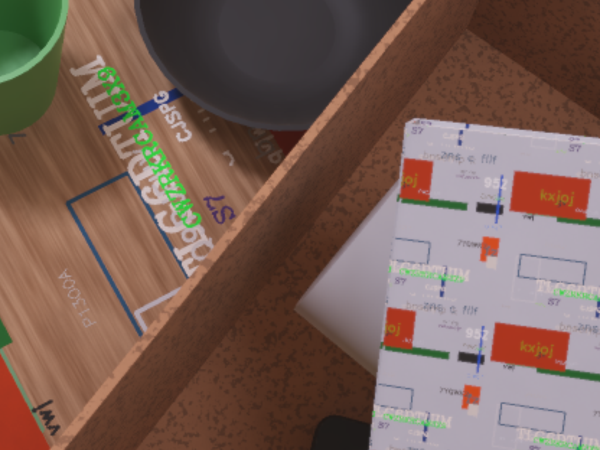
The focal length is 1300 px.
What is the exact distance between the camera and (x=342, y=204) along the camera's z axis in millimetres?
688

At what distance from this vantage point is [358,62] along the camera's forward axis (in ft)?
2.323

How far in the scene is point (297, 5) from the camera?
28.45 inches

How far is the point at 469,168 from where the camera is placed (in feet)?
1.483

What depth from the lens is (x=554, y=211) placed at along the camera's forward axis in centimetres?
44.8

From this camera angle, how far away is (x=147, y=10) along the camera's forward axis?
68.0cm

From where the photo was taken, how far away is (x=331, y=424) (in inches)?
25.24

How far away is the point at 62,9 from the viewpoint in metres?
0.615

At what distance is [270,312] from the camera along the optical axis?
2.183 feet
